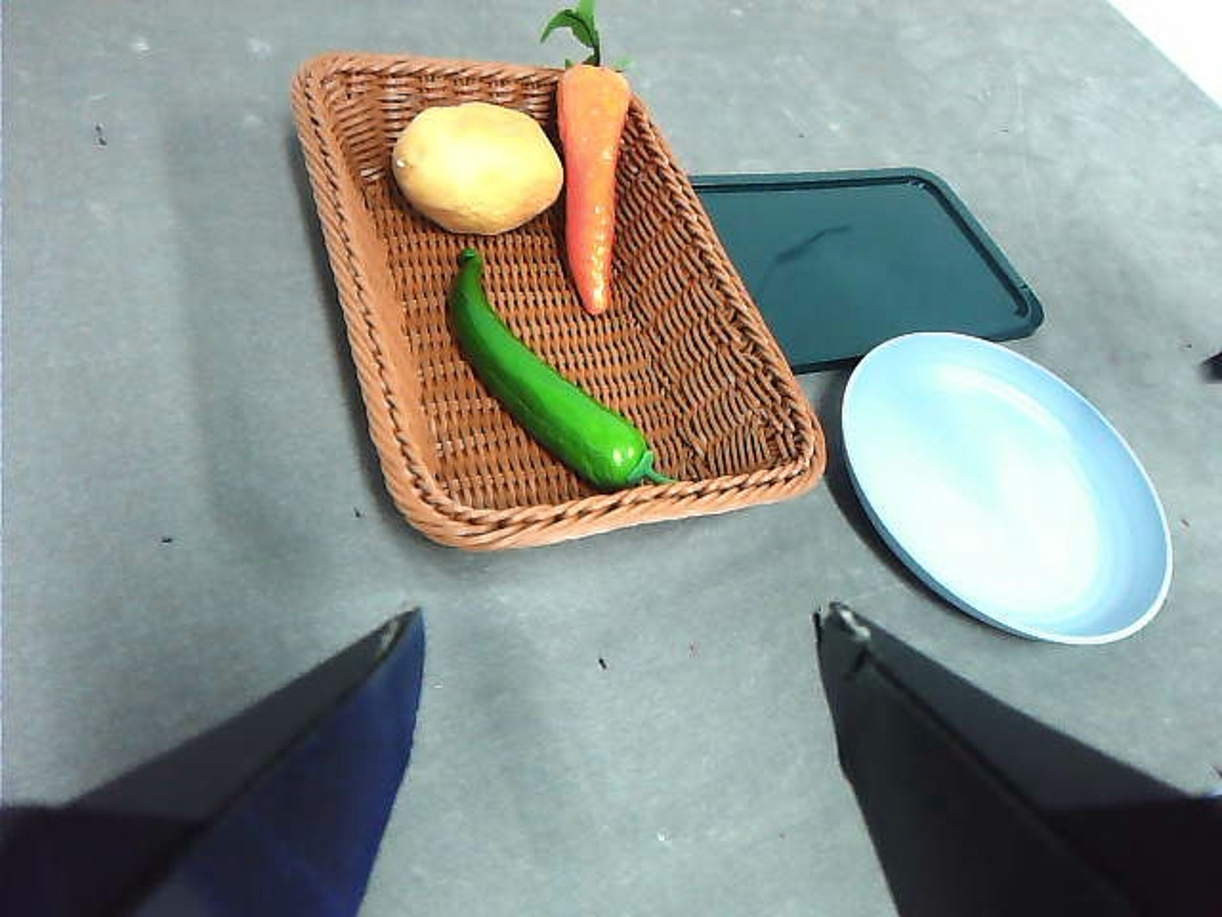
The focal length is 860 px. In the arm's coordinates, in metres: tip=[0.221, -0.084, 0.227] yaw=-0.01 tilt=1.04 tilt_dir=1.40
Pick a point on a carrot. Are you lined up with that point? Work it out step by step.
Carrot: pixel (589, 182)
Where the gripper would land if lowered straight down: (458, 914)
Error right in the picture ≈ 0.021 m
Error up in the picture ≈ 0.336 m
Picture right, in the arm's axes = (cos(yaw), sin(yaw)) = (cos(-0.01), sin(-0.01)) = (1.000, -0.010)
Picture up, in the arm's axes = (-sin(yaw), cos(yaw)) = (0.010, 1.000)
Move = error right × picture right + error up × picture up = 0.021 × (1.000, -0.010) + 0.336 × (0.010, 1.000) = (0.024, 0.336) m
New position = tip + move = (0.221, -0.084) + (0.024, 0.336) = (0.245, 0.252) m
Distance to move = √(0.024² + 0.336²) = 0.337 m
Lined up (within 0.02 m)? 0.337 ≥ 0.02, so no
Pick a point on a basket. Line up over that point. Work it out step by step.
Basket: pixel (382, 363)
Where the gripper would land if lowered straight down: (458, 914)
Error right in the picture ≈ -0.060 m
Error up in the picture ≈ 0.180 m
Picture right, in the arm's axes = (cos(yaw), sin(yaw)) = (cos(-0.01), sin(-0.01)) = (1.000, -0.010)
Picture up, in the arm's axes = (-sin(yaw), cos(yaw)) = (0.010, 1.000)
Move = error right × picture right + error up × picture up = -0.060 × (1.000, -0.010) + 0.180 × (0.010, 1.000) = (-0.058, 0.181) m
New position = tip + move = (0.221, -0.084) + (-0.058, 0.181) = (0.163, 0.097) m
Distance to move = √((-0.058)² + 0.181²) = 0.190 m
Lined up before moving (within 0.02 m)? 0.190 ≥ 0.02, so no
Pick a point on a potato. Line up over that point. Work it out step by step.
Potato: pixel (480, 167)
Where the gripper would land if lowered straight down: (458, 914)
Error right in the picture ≈ -0.035 m (measured parallel to the ground, though from here the point appears right of the landing spot)
Error up in the picture ≈ 0.312 m
Picture right, in the arm's axes = (cos(yaw), sin(yaw)) = (cos(-0.01), sin(-0.01)) = (1.000, -0.010)
Picture up, in the arm's axes = (-sin(yaw), cos(yaw)) = (0.010, 1.000)
Move = error right × picture right + error up × picture up = -0.035 × (1.000, -0.010) + 0.312 × (0.010, 1.000) = (-0.032, 0.312) m
New position = tip + move = (0.221, -0.084) + (-0.032, 0.312) = (0.189, 0.228) m
Distance to move = √((-0.032)² + 0.312²) = 0.314 m
Lined up before moving (within 0.02 m)? 0.314 ≥ 0.02, so no
